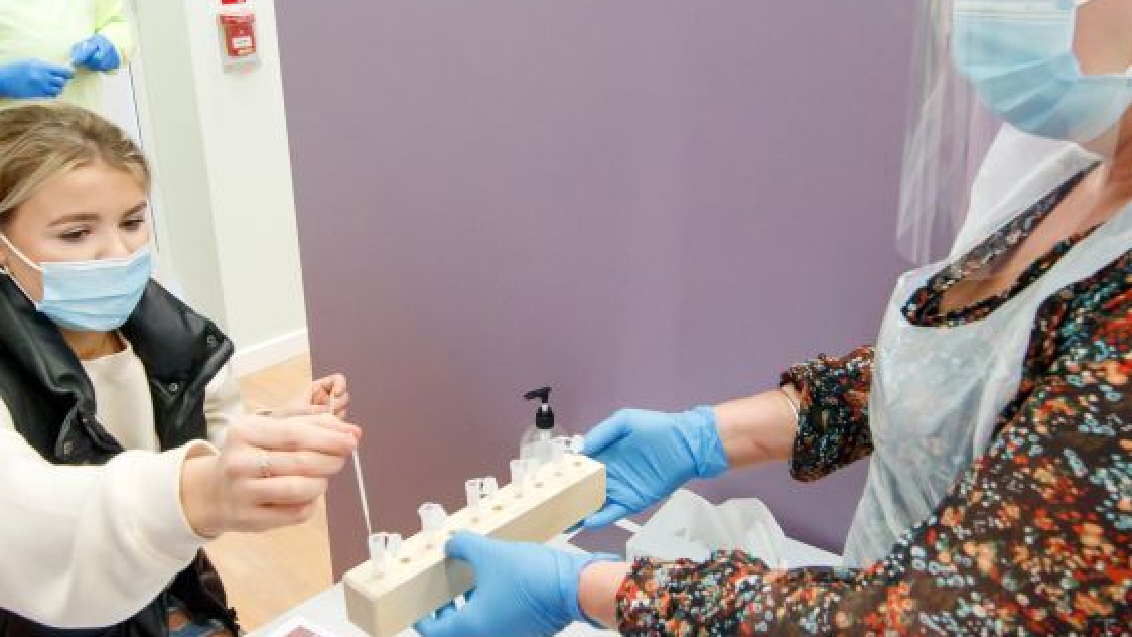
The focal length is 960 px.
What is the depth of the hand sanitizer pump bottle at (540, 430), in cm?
109.5
